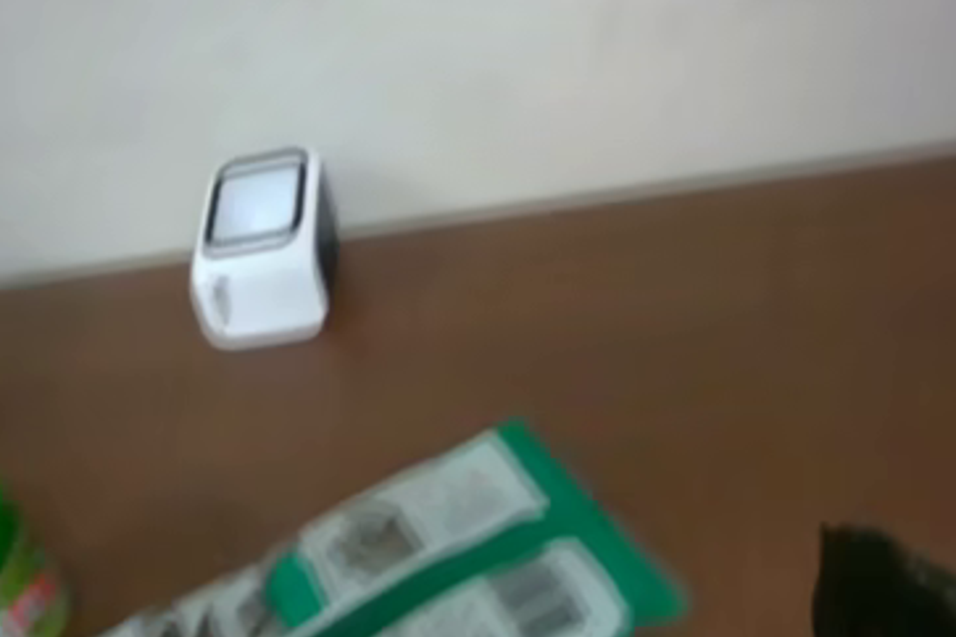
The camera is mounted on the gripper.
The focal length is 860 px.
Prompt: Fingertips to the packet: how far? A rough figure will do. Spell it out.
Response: twenty-nine centimetres

